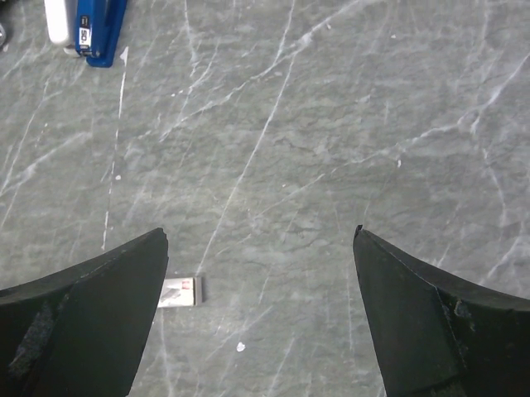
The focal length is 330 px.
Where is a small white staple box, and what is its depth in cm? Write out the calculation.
Position in the image: (179, 291)
Opposite edges: (178, 277), (180, 306)
Apparent size = sqrt((180 - 178)^2 + (306 - 277)^2) = 29 px
Actual size: about 2.9 cm
Distance = focal length * actual size / apparent size = 330 * 2.9 / 29 = 33.0 cm
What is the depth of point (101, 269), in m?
0.095
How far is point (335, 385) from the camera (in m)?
0.332
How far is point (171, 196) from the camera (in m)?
0.383
